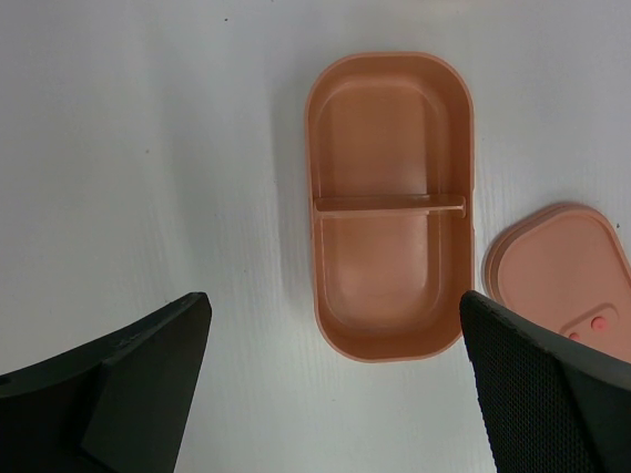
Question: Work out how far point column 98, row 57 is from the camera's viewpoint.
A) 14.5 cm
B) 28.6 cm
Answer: B) 28.6 cm

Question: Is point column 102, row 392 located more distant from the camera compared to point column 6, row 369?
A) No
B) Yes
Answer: A) No

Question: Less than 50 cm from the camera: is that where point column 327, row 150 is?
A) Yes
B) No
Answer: A) Yes

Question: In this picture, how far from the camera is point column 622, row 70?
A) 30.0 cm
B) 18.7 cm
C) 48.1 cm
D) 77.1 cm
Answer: A) 30.0 cm

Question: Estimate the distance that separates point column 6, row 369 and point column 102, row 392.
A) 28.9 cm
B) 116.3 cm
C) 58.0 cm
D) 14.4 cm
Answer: A) 28.9 cm

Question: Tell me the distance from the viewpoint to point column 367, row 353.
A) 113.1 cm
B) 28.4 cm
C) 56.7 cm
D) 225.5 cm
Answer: B) 28.4 cm

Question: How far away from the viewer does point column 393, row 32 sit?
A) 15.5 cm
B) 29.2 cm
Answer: B) 29.2 cm

